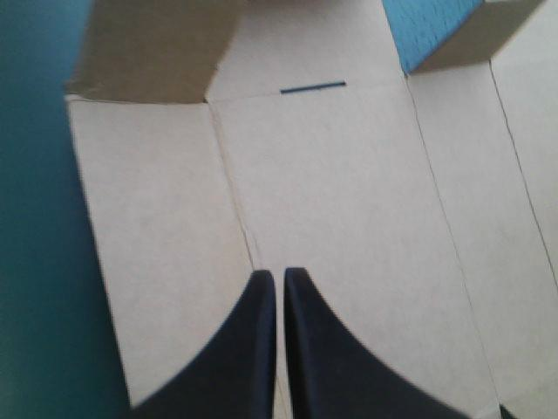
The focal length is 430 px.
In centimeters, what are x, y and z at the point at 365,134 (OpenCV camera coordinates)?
(7.5, -4.5, 36.1)

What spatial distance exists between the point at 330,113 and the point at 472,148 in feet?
0.462

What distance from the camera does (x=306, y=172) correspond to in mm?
338

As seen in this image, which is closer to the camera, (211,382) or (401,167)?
(211,382)

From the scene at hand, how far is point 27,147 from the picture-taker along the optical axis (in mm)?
278

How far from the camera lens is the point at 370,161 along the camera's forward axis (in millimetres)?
358

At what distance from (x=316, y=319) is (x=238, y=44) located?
28.9cm

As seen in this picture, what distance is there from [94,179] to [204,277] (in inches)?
3.63

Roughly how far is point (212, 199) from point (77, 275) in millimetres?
99

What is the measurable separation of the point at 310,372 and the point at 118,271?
0.206 meters

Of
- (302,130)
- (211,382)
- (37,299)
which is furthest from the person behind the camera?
(302,130)

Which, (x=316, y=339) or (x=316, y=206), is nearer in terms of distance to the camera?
(x=316, y=339)

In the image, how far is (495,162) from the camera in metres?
0.398

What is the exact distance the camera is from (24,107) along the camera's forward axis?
282 mm

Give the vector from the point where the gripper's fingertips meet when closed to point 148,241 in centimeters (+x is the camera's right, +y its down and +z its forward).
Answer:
(-8.0, 0.1, 14.8)

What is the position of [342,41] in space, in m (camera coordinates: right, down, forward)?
(0.057, -0.125, 0.369)

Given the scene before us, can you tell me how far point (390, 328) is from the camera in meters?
0.337

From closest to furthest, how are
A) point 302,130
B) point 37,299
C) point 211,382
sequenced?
1. point 211,382
2. point 37,299
3. point 302,130

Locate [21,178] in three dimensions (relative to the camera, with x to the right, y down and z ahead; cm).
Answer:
(-16.0, -0.6, 27.4)

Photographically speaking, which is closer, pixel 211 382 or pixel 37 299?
pixel 211 382

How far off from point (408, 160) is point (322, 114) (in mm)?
86

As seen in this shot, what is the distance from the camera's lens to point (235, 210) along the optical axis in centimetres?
31.4

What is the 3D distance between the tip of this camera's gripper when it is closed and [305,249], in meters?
0.208

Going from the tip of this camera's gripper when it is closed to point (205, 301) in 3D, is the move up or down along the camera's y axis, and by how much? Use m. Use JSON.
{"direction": "down", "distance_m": 0.042}

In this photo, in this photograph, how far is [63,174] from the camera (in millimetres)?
282

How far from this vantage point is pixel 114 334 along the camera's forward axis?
0.901 feet

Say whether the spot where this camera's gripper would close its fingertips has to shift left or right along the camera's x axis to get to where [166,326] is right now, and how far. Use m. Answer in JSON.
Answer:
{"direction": "left", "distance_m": 0.067}
